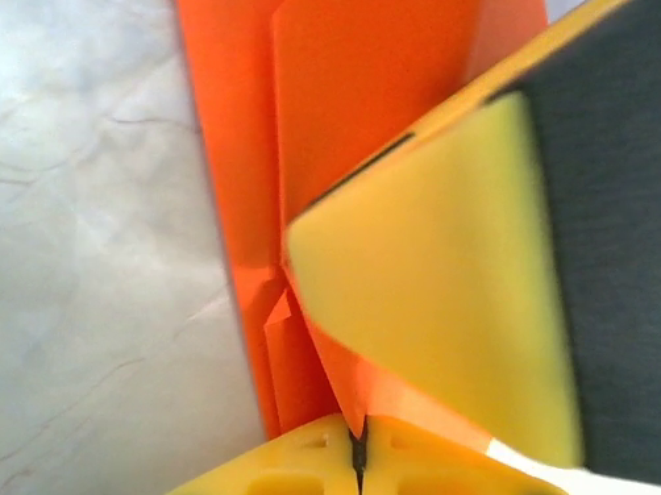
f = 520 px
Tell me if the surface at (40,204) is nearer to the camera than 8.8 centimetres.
Yes.

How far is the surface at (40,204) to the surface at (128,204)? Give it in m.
Close to 0.01 metres.

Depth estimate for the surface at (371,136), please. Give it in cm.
Roughly 9 centimetres from the viewpoint.

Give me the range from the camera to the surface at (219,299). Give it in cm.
Maybe 8 centimetres.

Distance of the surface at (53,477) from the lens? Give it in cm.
About 7 centimetres.

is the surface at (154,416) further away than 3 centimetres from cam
Yes.

